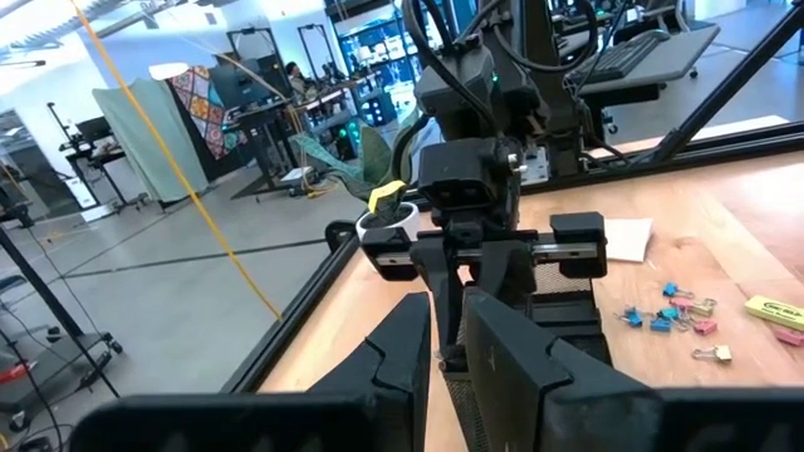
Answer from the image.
What's the camera's distance to the yellow eraser located at <780, 313>? Give it in centimeters. Format: JSON
Answer:
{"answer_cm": 33.6}
Quick one: in the hand's frame, is the yellow eraser located at <780, 313> up or down from the tool line, and how far? Give it in centimeters. Format: JSON Count up as positive.
Answer:
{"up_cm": -12.4}
How far apart sideways are the gripper tips and the yellow eraser located at <780, 313>, and in what direction? Give it in centimeters. Format: JSON Positive means right.
Answer:
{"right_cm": 30.2}
